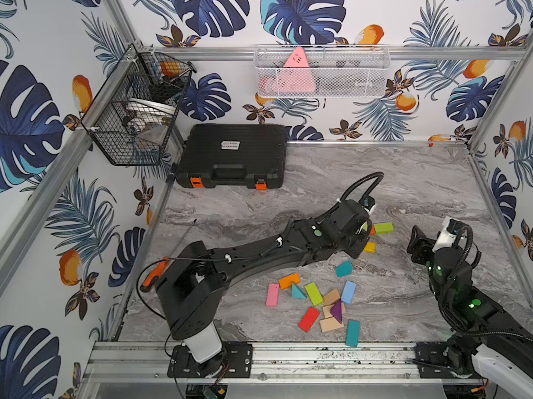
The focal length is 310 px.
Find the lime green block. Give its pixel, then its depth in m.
(316, 299), 0.849 m
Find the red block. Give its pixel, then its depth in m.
(306, 323), 0.822 m
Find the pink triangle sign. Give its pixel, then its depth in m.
(298, 59), 0.901 m
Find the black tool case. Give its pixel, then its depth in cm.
(220, 156), 112.1 cm
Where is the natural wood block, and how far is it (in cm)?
(328, 323), 81.1 cm
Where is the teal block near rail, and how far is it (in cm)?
(352, 335), 80.1 cm
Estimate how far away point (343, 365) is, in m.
0.760
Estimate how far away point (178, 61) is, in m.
0.948
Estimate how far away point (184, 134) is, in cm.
124.8
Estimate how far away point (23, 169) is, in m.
0.586
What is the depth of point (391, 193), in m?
1.091
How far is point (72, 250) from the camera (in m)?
0.708
